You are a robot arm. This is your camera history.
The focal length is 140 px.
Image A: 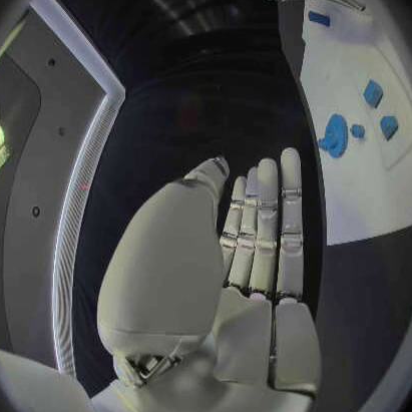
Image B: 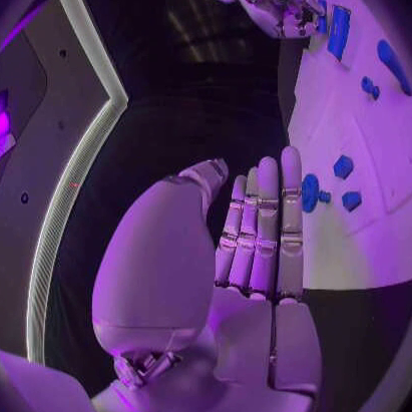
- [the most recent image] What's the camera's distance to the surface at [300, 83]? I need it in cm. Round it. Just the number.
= 24
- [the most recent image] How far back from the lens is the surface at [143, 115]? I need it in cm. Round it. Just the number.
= 110
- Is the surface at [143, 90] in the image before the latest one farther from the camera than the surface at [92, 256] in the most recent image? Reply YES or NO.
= YES.
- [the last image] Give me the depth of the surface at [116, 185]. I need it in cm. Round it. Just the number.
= 89
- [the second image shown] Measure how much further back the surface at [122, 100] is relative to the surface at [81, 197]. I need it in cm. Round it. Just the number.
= 22
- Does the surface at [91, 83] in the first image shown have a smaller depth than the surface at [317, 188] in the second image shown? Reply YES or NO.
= NO.
